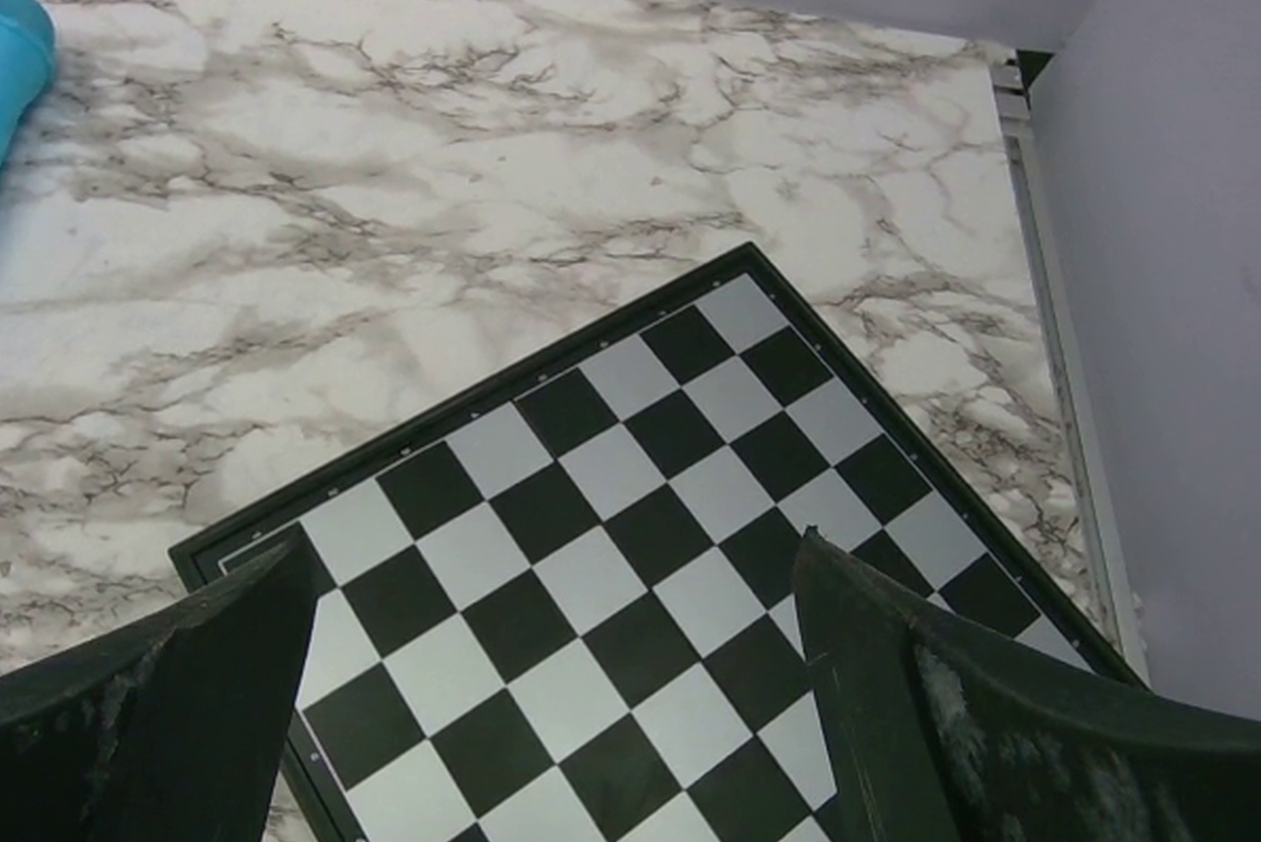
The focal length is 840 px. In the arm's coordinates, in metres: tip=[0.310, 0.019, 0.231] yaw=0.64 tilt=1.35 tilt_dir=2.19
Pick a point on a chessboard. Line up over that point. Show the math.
Chessboard: at (556, 751)
Where the gripper would land: (522, 737)
Error right in the image ≈ 0.014 m
Error up in the image ≈ -0.005 m
Image right, in the arm's axes = (cos(yaw), sin(yaw)) = (cos(0.64), sin(0.64)) = (0.802, 0.597)
Image up, in the arm's axes = (-sin(yaw), cos(yaw)) = (-0.597, 0.802)
Move = error right × image right + error up × image up = 0.014 × (0.802, 0.597) + (-0.005) × (-0.597, 0.802) = (0.014, 0.004) m
Target = tip + move = (0.310, 0.019) + (0.014, 0.004) = (0.324, 0.023) m
Length of the move = √(0.014² + 0.004²) = 0.015 m
Lined up to begin with (within 0.02 m)? 0.015 < 0.02, so yes
